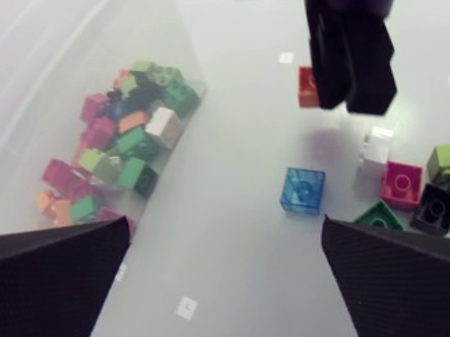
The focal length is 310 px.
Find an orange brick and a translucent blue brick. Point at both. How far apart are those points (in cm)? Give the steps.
Orange brick: at (135, 120), depth ≈ 25.9 cm
Translucent blue brick: at (306, 182), depth ≈ 24.1 cm
Offset in the image plane ≈ 15.1 cm
Depth offset = 25.9 - 24.1 = 1.8 cm
Total distance = √(offset in the image plane² + depth offset²) = √(15.1² + 1.8²) = 15.2 cm
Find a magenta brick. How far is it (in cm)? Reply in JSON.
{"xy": [96, 137], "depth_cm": 22.0}
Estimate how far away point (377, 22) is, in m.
0.15
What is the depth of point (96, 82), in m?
0.20
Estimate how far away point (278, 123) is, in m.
0.30
